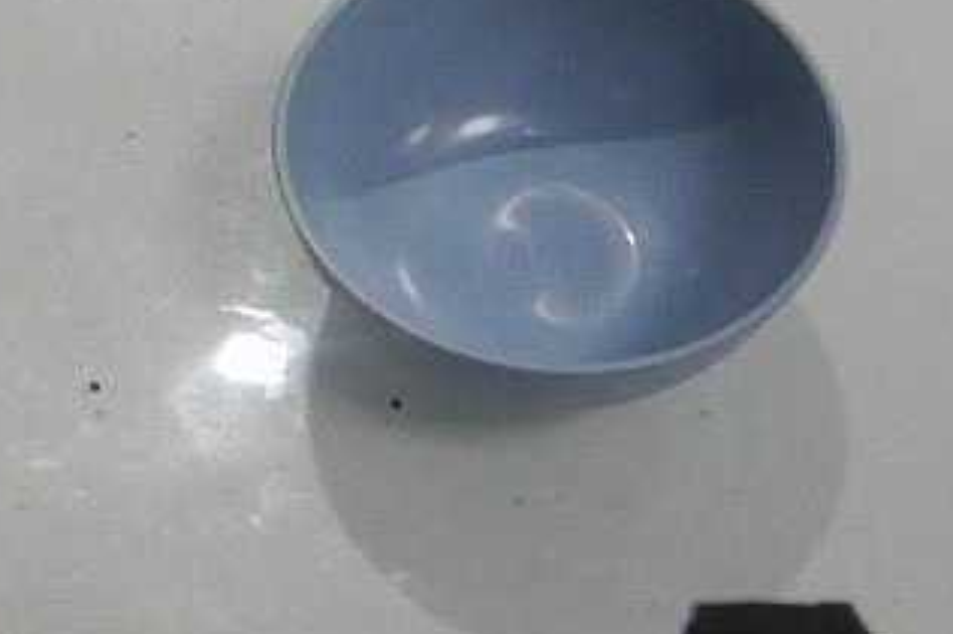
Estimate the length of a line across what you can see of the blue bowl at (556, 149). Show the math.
Real size ≈ 13.2 cm
Opposite edges: (275, 147), (839, 157)
Size in pixels = √((839 − 275)² + (157 − 147)²) = 564 px
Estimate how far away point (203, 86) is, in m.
0.44
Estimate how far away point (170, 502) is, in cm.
36.6
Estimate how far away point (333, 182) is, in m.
0.39
